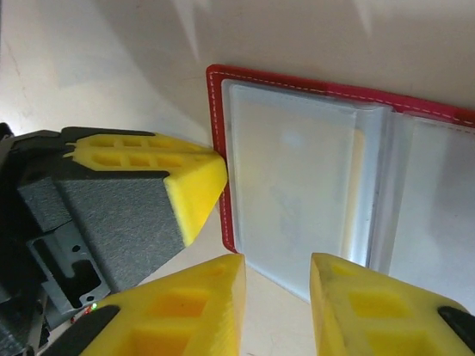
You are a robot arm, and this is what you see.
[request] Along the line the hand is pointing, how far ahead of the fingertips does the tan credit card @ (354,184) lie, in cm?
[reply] About 2.5 centimetres, forward only.
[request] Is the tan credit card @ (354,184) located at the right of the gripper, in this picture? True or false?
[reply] true
